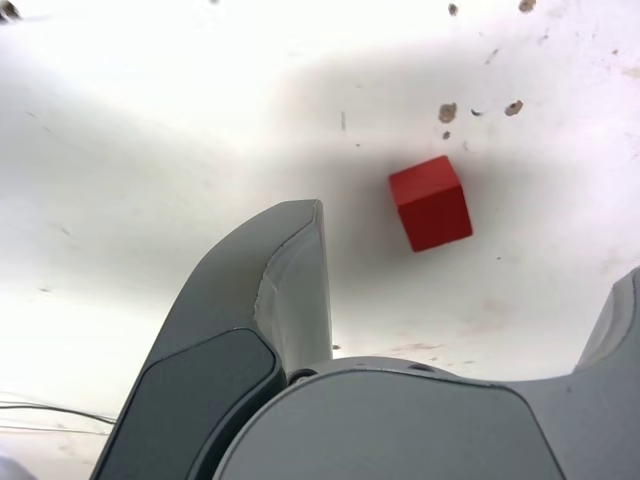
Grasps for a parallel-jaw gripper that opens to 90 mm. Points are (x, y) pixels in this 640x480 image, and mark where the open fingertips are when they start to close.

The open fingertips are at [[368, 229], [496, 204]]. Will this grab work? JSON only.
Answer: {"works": true}

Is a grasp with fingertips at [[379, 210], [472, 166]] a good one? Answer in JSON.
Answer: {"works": true}

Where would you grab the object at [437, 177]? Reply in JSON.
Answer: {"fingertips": [[383, 212], [472, 181]]}

